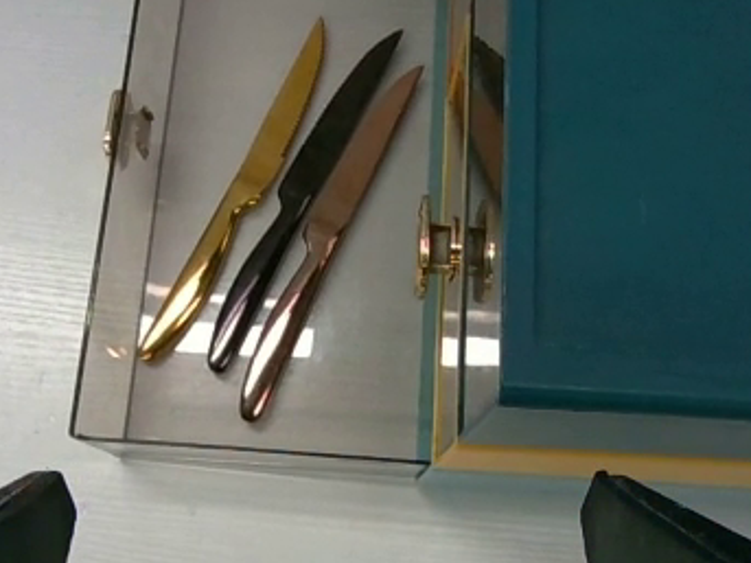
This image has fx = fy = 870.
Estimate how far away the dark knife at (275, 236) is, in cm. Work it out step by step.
True size ≈ 20.1 cm
Edge pixels: (208, 365), (375, 46)
Size in pixels = √((375 - 208)² + (365 - 46)²) = 360 px
Distance from the camera = focal length × true size / size in pixels = 870 × 20.1 / 360 = 48.6 cm
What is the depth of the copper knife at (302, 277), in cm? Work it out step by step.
True size ≈ 19.9 cm
Edge pixels: (241, 409), (394, 82)
Size in pixels = √((394 - 241)² + (409 - 82)²) = 361 px
Distance from the camera = focal length × true size / size in pixels = 870 × 19.9 / 361 = 48.0 cm
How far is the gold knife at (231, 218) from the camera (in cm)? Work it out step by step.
True size ≈ 19.6 cm
Edge pixels: (154, 360), (323, 50)
Size in pixels = √((323 - 154)² + (360 - 50)²) = 353 px
Distance from the camera = focal length × true size / size in pixels = 870 × 19.6 / 353 = 48.3 cm
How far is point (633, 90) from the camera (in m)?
0.224
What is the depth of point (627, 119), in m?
0.222
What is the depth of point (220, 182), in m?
0.467
